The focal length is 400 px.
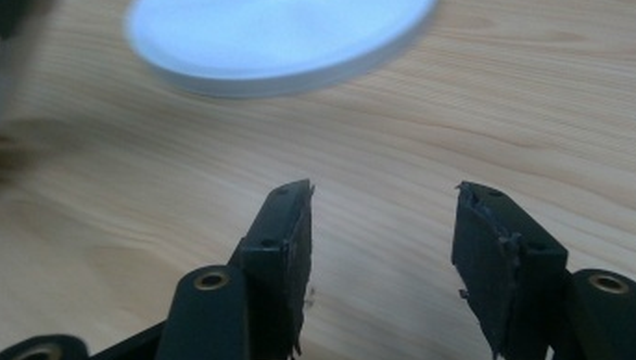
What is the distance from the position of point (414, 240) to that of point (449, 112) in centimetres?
7.6

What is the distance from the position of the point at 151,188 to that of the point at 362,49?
0.428 feet

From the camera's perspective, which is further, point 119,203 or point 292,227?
point 119,203

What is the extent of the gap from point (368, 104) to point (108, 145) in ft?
0.454

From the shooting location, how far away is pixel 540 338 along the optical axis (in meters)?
0.072

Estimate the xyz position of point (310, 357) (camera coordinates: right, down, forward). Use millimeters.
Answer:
(-2, 58, 131)

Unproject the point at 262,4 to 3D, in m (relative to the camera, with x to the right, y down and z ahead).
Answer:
(-0.037, -0.118, 0.278)

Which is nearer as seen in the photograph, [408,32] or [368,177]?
[368,177]

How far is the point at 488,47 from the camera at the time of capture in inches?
8.88

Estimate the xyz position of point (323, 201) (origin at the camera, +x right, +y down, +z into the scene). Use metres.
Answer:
(0.003, 0.009, 0.173)

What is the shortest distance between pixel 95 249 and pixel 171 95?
10.3 cm

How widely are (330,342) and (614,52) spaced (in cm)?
21.0

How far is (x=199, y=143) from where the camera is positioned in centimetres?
21.0

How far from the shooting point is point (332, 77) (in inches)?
8.64

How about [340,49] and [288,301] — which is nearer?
[288,301]

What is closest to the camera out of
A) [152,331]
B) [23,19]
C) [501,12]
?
[152,331]

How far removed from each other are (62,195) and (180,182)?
0.195 ft

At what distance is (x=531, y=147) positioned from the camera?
0.570ft

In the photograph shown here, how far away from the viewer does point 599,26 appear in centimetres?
22.3

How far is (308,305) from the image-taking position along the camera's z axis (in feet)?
0.469

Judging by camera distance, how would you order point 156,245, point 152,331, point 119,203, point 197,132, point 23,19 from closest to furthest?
1. point 152,331
2. point 23,19
3. point 156,245
4. point 119,203
5. point 197,132

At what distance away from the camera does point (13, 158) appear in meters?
0.225

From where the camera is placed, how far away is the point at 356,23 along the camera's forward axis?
24.3 centimetres
